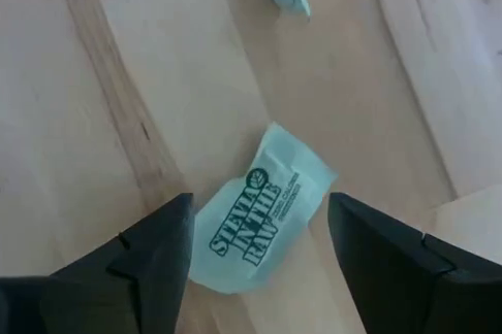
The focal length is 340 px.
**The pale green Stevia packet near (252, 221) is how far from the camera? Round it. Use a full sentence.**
Along the camera's viewing axis, the pale green Stevia packet near (252, 221) is 5 in out.

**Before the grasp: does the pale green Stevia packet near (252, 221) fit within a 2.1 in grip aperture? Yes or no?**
yes

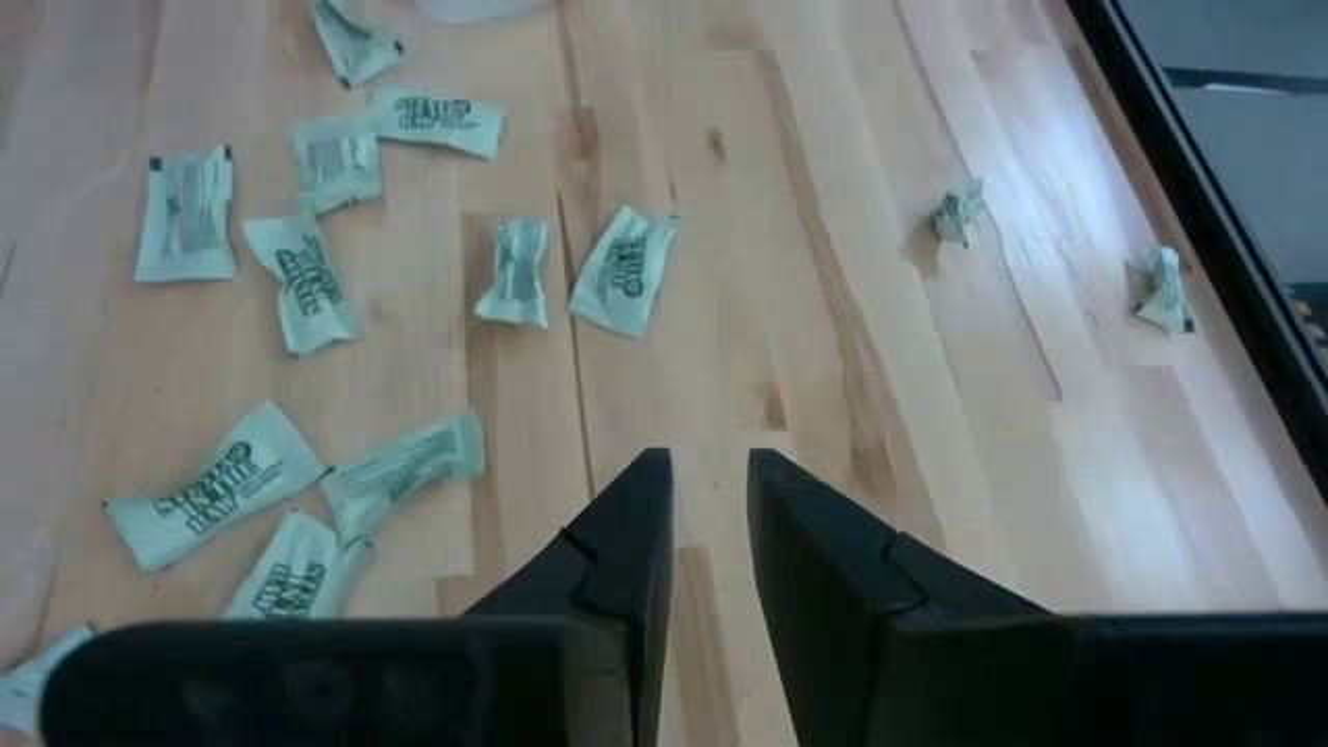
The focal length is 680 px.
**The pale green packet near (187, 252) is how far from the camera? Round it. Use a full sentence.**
Along the camera's viewing axis, the pale green packet near (187, 252) is 10 in out.

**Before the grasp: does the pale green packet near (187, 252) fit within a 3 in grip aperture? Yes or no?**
yes

